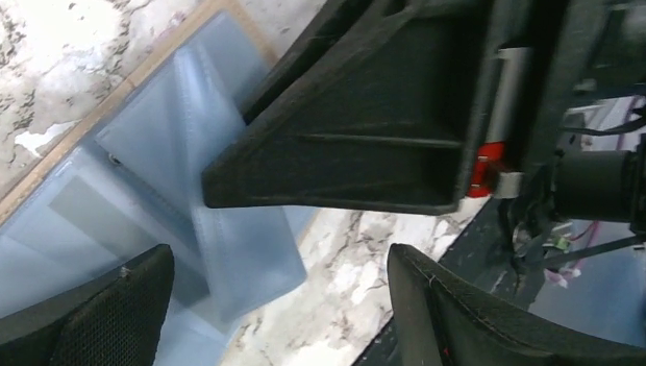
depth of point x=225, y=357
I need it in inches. 7.5 inches
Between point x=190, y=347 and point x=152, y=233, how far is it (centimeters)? 4.8 centimeters
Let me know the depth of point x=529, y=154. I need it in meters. 0.134 meters
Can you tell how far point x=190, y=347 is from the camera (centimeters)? 17.1 centimeters
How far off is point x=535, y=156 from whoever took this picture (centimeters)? 13.4 centimeters
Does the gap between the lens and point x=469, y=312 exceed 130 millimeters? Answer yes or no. no
